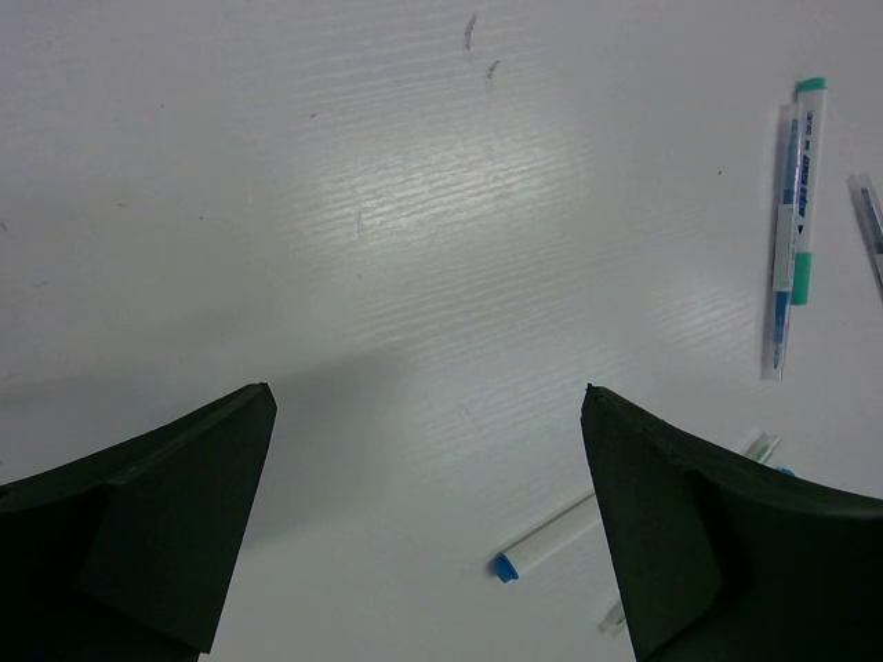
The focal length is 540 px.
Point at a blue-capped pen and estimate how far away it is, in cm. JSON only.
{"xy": [787, 224], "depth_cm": 29.8}
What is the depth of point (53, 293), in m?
0.173
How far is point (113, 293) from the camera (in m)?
0.180
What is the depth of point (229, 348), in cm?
19.7
